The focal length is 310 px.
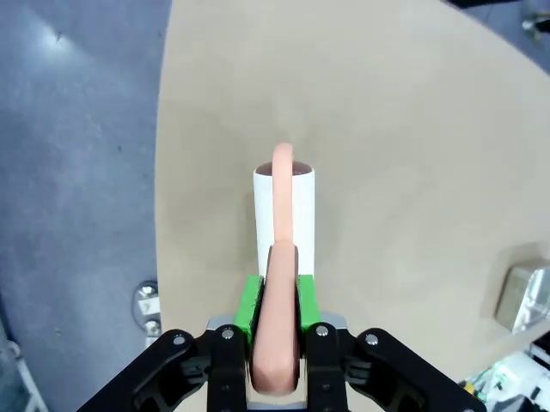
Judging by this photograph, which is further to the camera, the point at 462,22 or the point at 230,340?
the point at 462,22

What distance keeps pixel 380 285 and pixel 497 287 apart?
10.58 inches

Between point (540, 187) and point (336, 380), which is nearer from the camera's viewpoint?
point (336, 380)

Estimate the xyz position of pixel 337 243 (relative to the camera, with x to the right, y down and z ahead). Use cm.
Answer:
(6.5, 3.3, 31.3)

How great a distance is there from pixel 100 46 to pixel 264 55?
97.6cm

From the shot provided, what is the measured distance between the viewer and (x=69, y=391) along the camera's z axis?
3.540ft

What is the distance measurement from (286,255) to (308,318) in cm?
5.8

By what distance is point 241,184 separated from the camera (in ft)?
0.899

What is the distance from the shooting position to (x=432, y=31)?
29.9cm

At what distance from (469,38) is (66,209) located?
1.226 meters

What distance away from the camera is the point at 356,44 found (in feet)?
0.908

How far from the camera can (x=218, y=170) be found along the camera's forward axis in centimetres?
26.6

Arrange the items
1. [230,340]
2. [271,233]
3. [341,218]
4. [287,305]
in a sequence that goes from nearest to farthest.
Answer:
[230,340] → [287,305] → [271,233] → [341,218]

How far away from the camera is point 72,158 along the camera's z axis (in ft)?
3.072

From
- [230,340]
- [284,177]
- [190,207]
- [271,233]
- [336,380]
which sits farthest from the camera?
[190,207]

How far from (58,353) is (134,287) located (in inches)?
21.00

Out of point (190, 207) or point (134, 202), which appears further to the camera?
point (134, 202)

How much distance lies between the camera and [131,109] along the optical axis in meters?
0.966

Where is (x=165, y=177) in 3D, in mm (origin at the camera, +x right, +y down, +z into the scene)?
(-92, -29, 254)

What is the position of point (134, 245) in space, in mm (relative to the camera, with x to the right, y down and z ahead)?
(-510, 128, 1061)

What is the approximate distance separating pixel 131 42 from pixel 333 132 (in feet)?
3.232

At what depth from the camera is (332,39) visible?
26.9 centimetres

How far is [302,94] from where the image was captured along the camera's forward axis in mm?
273
